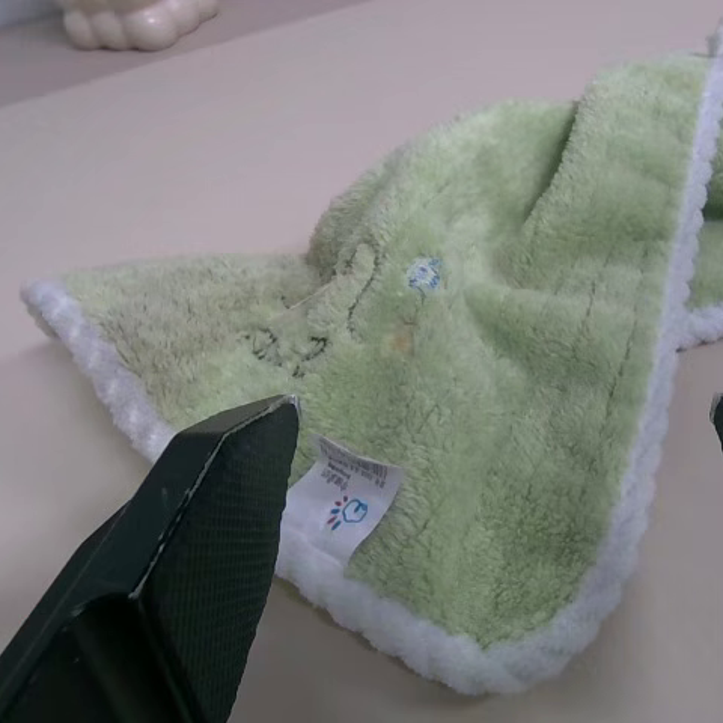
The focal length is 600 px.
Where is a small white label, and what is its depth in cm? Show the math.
Pixel: (342, 496)
Edge pixels: (317, 547), (358, 457)
Span in the image = √((358 − 317)² + (547 − 457)²) = 99 px
Actual span ≈ 2.2 cm
Depth = focal length × actual span / span in the image = 600 × 2.2 / 99 = 13.3 cm
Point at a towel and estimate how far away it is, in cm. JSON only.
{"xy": [487, 309], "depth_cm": 16.0}
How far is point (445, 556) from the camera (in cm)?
12.6
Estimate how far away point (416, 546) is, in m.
0.13
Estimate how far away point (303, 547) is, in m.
0.13
